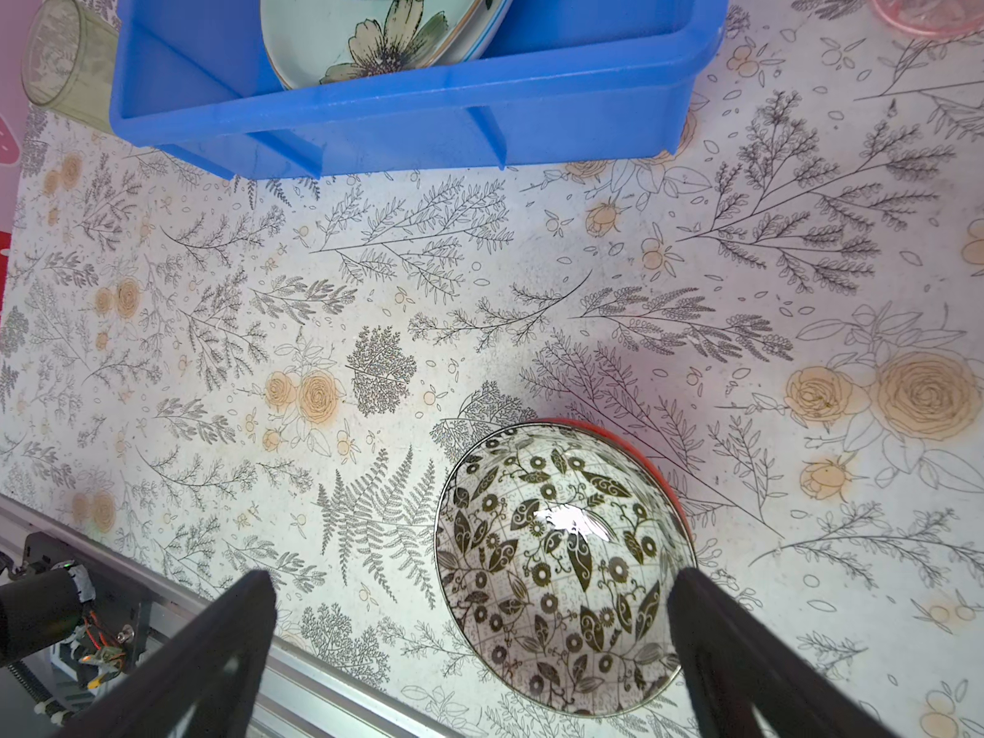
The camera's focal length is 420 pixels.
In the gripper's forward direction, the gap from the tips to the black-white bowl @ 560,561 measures 9.4 centimetres.
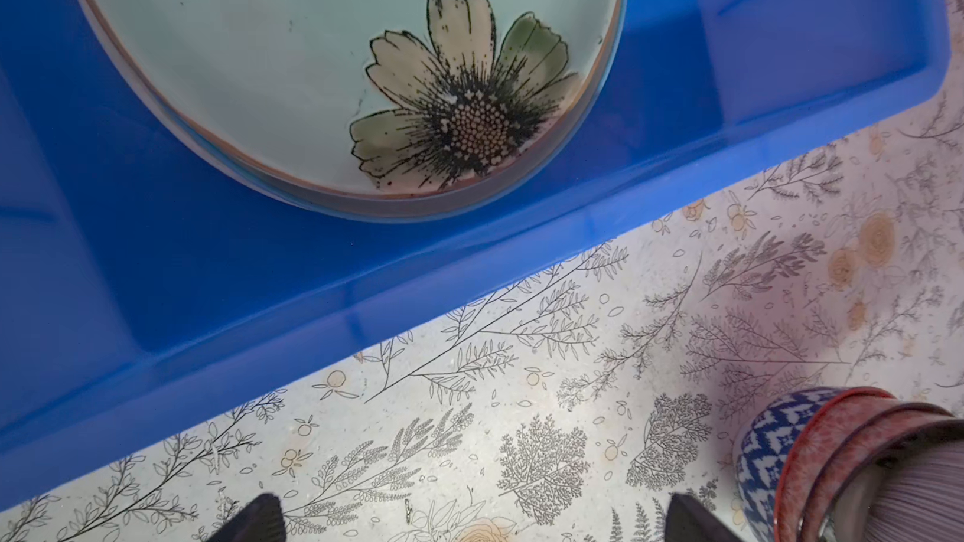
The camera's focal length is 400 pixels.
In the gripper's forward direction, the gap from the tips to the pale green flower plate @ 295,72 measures 10.9 centimetres.
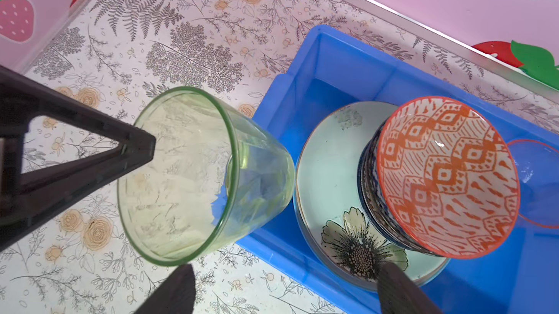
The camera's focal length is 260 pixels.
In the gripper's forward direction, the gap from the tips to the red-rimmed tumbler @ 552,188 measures 19.5 centimetres.
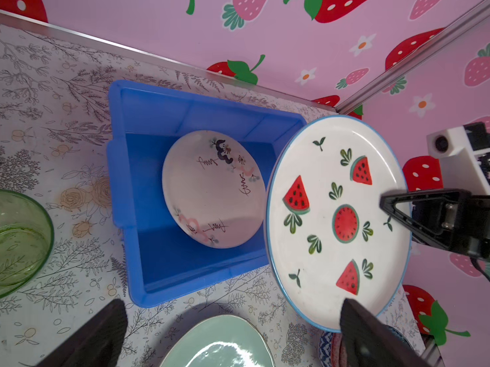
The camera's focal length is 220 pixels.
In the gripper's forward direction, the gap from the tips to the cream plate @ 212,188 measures 27.7 centimetres.
